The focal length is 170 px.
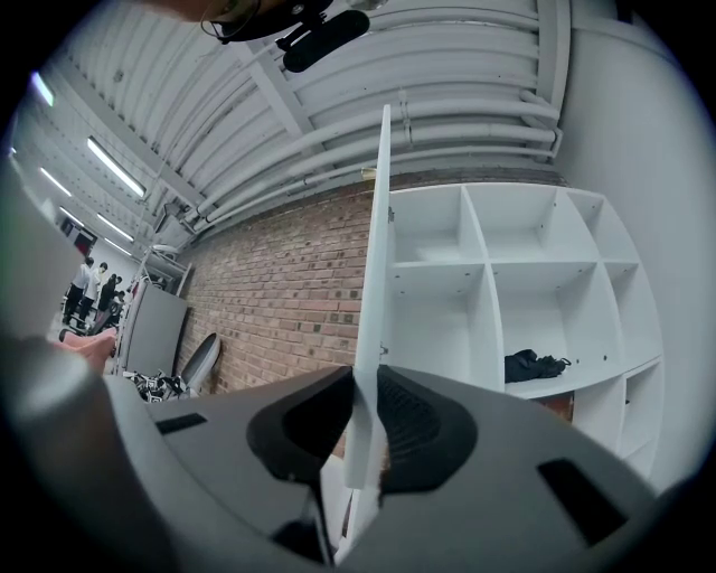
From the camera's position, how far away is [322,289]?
884mm

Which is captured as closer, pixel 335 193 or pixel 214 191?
pixel 335 193

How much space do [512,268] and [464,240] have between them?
0.222 metres

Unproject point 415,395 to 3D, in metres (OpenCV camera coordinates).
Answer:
(0.025, 0.053, 0.069)

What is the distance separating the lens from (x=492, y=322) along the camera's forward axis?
1.038ft

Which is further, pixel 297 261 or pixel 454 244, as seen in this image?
pixel 297 261

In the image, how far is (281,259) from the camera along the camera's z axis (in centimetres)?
110.8

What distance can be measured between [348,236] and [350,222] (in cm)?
12.2

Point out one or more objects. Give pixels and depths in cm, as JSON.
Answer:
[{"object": "open white cabinet shelves", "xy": [492, 303], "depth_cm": 32.2}]

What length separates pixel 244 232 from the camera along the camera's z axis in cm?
151.9

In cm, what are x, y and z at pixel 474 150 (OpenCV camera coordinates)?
(73.4, -86.6, 80.5)

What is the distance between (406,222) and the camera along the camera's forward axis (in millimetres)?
686

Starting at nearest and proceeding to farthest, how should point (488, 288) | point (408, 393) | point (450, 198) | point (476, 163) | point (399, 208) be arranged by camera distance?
1. point (408, 393)
2. point (488, 288)
3. point (450, 198)
4. point (399, 208)
5. point (476, 163)

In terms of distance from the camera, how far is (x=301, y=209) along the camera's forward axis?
1.301m

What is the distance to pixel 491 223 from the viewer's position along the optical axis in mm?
598

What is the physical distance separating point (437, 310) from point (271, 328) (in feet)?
2.870

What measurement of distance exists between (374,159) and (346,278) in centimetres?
89.6

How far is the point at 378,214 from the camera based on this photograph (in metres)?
0.143
